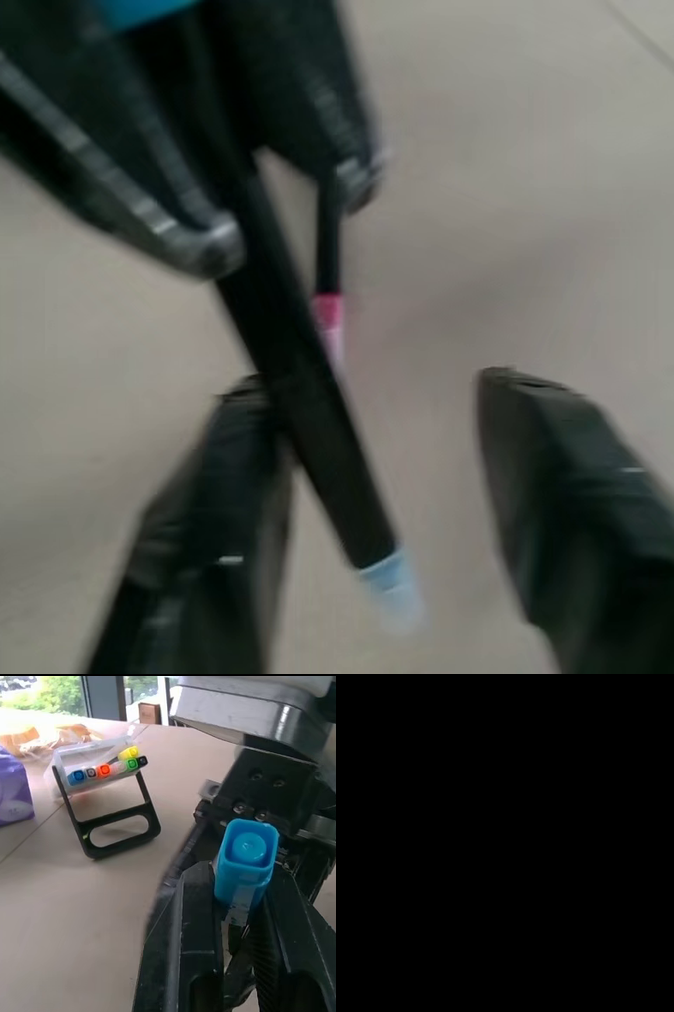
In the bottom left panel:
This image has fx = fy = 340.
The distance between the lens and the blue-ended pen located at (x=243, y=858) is 6.9 cm.
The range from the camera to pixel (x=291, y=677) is 8.2 cm.
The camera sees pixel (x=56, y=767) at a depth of 30.5 cm.
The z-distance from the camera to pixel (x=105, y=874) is 29.9 cm.
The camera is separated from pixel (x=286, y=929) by 6.5 cm.
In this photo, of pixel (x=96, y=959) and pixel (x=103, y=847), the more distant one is pixel (x=103, y=847).
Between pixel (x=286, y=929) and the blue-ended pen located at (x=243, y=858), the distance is 1.7 cm.
